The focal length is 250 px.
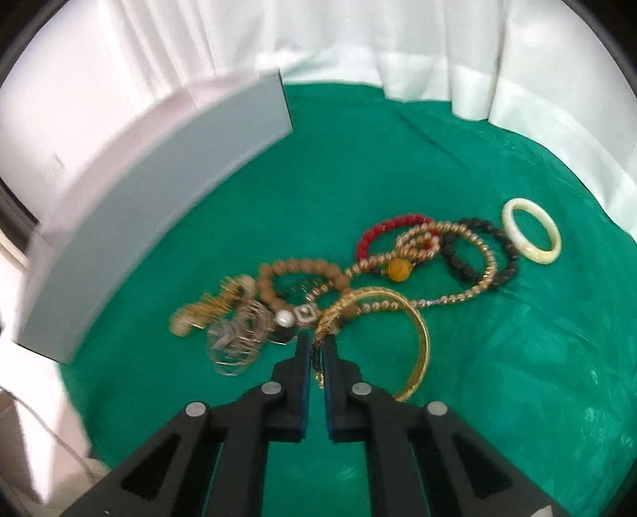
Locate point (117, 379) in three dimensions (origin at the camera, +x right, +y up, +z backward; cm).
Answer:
(-20.0, -10.8, -17.0)

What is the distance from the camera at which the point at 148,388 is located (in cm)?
16.4

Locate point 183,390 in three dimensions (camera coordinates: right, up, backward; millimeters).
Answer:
(-107, -95, -162)

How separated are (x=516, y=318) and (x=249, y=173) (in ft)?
1.039

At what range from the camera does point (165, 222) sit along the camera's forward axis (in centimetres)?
25.1

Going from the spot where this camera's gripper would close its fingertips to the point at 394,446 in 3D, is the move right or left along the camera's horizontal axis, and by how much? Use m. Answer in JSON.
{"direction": "right", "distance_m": 0.020}

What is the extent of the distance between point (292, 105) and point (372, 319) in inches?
15.37

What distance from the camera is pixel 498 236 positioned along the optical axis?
17.5cm

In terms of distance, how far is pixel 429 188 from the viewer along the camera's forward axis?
21.9 centimetres

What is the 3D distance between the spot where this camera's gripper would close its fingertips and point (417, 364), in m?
0.070

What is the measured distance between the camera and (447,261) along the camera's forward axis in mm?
178

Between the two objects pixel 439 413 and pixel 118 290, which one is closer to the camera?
pixel 439 413

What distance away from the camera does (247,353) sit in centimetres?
16.9

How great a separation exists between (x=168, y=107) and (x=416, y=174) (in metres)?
0.502

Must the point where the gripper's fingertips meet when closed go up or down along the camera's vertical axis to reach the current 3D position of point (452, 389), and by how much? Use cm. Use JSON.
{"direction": "down", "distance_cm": 4.2}

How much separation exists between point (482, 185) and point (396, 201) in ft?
0.369

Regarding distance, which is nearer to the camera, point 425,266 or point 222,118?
point 425,266

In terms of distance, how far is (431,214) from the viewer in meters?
0.204

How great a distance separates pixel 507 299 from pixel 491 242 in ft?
0.186

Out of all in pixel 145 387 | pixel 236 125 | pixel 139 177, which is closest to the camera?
pixel 145 387

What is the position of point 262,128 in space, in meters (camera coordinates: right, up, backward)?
(-0.068, 0.191, -0.275)

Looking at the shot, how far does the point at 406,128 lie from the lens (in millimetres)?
278

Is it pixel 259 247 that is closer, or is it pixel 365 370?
pixel 365 370

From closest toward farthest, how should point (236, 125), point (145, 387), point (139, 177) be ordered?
point (145, 387) → point (139, 177) → point (236, 125)

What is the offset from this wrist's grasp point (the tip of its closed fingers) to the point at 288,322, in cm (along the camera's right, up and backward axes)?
(-1.9, 0.3, -3.6)

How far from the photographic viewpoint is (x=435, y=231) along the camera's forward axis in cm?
18.5

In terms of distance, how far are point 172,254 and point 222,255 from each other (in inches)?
2.79
